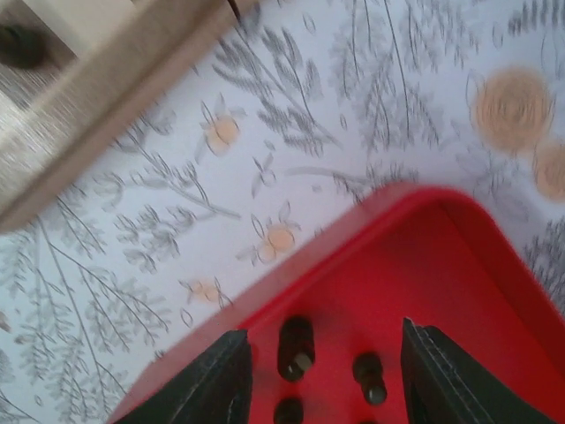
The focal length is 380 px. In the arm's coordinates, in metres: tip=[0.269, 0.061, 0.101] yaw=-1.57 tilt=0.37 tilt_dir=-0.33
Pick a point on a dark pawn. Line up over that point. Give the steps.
Dark pawn: at (11, 41)
Going straight down, the gripper lands at: (313, 266)
Offset right in the picture ≈ -0.105 m
Offset up in the picture ≈ 0.092 m
Picture right, in the arm's axes = (cos(yaw), sin(yaw)) = (cos(-1.57), sin(-1.57)) = (0.001, -1.000)
Picture up, in the arm's axes = (-sin(yaw), cos(yaw)) = (1.000, 0.001)
Move = offset right × picture right + offset up × picture up = -0.105 × (0.001, -1.000) + 0.092 × (1.000, 0.001) = (0.092, 0.105) m
Goal = tip + move = (0.269, 0.061) + (0.092, 0.105) = (0.361, 0.166) m
Length of the move = √(0.092² + 0.105²) = 0.140 m
Already lined up (within 0.02 m)? 0.140 ≥ 0.02, so no
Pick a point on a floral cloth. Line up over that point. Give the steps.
Floral cloth: at (521, 101)
Going straight down, the gripper lands at: (313, 266)
Offset right in the picture ≈ 0.104 m
Offset up in the picture ≈ 0.079 m
Picture right, in the arm's axes = (cos(yaw), sin(yaw)) = (cos(-1.57), sin(-1.57)) = (0.001, -1.000)
Picture up, in the arm's axes = (-sin(yaw), cos(yaw)) = (1.000, 0.001)
Move = offset right × picture right + offset up × picture up = 0.104 × (0.001, -1.000) + 0.079 × (1.000, 0.001) = (0.079, -0.104) m
Goal = tip + move = (0.269, 0.061) + (0.079, -0.104) = (0.348, -0.043) m
Length of the move = √(0.079² + (-0.104)²) = 0.131 m
Already lined up (within 0.02 m)? 0.131 ≥ 0.02, so no
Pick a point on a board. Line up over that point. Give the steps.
Board: at (37, 118)
Going straight down, the gripper lands at: (313, 266)
Offset right in the picture ≈ -0.108 m
Offset up in the picture ≈ 0.068 m
Picture right, in the arm's axes = (cos(yaw), sin(yaw)) = (cos(-1.57), sin(-1.57)) = (0.001, -1.000)
Picture up, in the arm's axes = (-sin(yaw), cos(yaw)) = (1.000, 0.001)
Move = offset right × picture right + offset up × picture up = -0.108 × (0.001, -1.000) + 0.068 × (1.000, 0.001) = (0.068, 0.108) m
Goal = tip + move = (0.269, 0.061) + (0.068, 0.108) = (0.337, 0.169) m
Length of the move = √(0.068² + 0.108²) = 0.128 m
Already lined up (within 0.02 m)? 0.128 ≥ 0.02, so no
